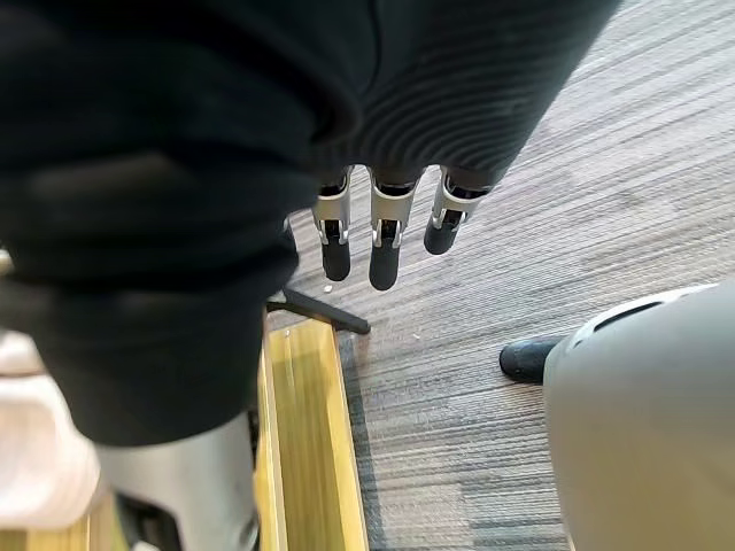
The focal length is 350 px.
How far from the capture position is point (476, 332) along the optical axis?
558 millimetres

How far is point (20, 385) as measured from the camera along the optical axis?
0.739ft

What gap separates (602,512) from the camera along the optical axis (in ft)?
0.442

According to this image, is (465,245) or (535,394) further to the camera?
(465,245)

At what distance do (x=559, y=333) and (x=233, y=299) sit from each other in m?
0.557

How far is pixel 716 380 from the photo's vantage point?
0.109 metres

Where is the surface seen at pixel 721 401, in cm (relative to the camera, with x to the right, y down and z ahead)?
(11.5, 3.5, 10.7)

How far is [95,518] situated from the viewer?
0.188m

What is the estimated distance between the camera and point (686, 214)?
47.1 cm

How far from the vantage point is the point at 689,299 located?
134 mm

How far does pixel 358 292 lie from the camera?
0.670m

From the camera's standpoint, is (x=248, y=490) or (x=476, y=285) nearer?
(x=248, y=490)

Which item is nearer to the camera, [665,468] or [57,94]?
[57,94]

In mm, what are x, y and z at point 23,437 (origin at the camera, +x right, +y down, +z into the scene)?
(-206, 91, 208)

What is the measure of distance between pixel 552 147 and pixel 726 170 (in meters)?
0.225

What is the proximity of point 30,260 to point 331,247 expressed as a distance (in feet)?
0.354

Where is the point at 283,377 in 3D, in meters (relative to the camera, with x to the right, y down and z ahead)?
(-0.126, 0.145, 0.576)

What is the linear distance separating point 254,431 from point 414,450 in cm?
55.5

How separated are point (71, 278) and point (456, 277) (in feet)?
1.925

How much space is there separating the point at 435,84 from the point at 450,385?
0.553 m

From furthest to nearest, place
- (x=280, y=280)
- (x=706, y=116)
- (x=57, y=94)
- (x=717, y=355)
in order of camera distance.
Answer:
(x=706, y=116) → (x=717, y=355) → (x=280, y=280) → (x=57, y=94)

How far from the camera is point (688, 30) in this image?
1.689 feet

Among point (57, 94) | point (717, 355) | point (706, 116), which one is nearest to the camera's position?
point (57, 94)
